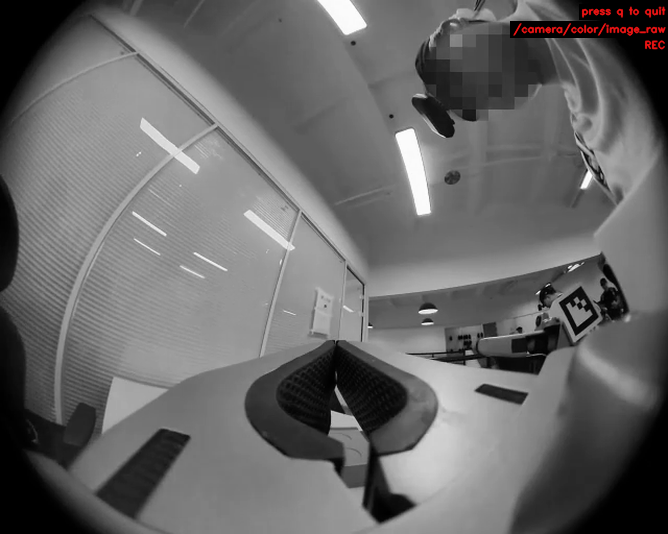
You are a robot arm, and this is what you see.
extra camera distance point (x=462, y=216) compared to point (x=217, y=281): 7 ft.
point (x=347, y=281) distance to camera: 9 ft.
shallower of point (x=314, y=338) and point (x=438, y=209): Point (x=314, y=338).
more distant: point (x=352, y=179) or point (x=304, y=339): Point (x=352, y=179).
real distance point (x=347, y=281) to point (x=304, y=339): 5 ft.
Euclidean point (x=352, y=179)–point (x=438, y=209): 7 ft.
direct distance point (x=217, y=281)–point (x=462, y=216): 14 ft.
